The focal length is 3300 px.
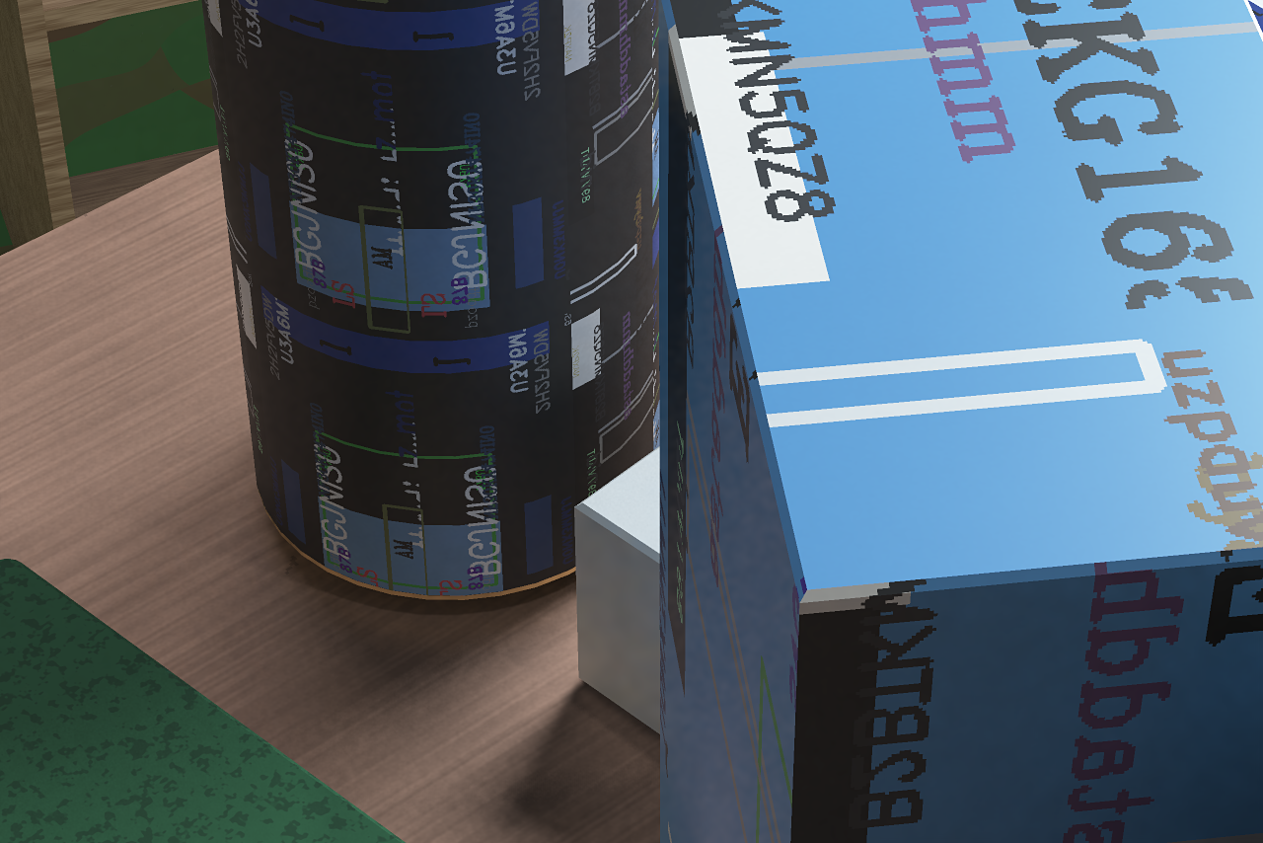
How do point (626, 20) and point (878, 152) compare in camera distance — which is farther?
point (626, 20)

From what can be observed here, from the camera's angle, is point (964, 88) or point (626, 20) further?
point (626, 20)

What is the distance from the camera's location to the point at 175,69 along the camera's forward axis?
6.949 ft

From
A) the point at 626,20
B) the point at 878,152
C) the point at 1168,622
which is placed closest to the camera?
the point at 1168,622

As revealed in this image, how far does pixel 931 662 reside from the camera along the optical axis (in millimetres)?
305

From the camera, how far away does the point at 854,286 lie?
32.9 cm

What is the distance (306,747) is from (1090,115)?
194mm

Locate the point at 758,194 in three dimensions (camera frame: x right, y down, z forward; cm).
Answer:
(1.3, -2.3, 34.0)

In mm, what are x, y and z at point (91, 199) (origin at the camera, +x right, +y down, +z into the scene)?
(-327, -134, 1999)

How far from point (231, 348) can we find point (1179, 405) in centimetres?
27.7

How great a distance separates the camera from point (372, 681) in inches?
19.95

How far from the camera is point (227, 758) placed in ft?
1.507

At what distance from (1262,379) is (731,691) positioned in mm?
72

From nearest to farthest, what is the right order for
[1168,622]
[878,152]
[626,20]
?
[1168,622], [878,152], [626,20]

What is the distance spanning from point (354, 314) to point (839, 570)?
7.48 inches

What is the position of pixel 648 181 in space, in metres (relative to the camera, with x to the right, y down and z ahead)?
(0.003, -0.035, 0.487)

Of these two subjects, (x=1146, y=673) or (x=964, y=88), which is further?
(x=964, y=88)

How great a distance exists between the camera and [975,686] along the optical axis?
30.8 cm

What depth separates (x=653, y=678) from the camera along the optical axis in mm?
490

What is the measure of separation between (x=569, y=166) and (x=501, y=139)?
1.3 centimetres

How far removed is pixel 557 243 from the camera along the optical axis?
47.3cm

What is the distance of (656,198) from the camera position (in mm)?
495

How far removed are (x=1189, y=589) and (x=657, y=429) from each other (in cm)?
22.9
